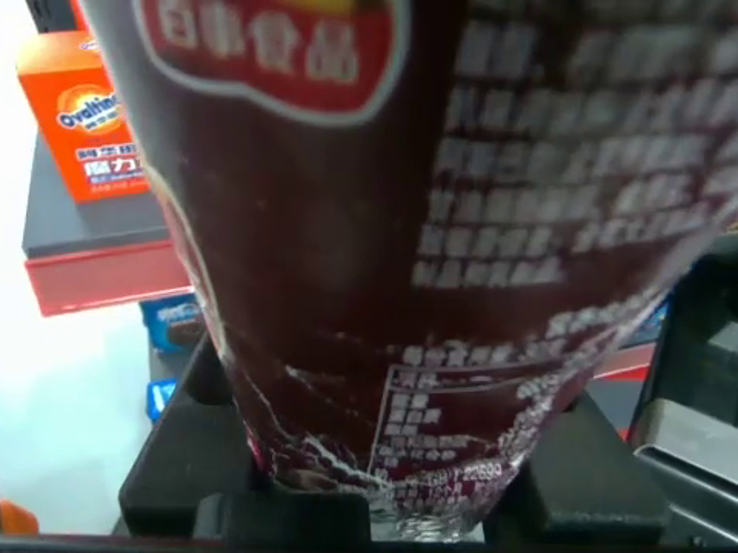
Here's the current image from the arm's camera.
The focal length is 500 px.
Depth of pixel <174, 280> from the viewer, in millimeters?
334 mm
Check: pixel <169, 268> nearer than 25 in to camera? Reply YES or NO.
YES
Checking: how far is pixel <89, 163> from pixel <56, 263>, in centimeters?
7.2 cm
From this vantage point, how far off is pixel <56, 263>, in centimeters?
30.0 cm
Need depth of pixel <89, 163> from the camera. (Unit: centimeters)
32.2 cm
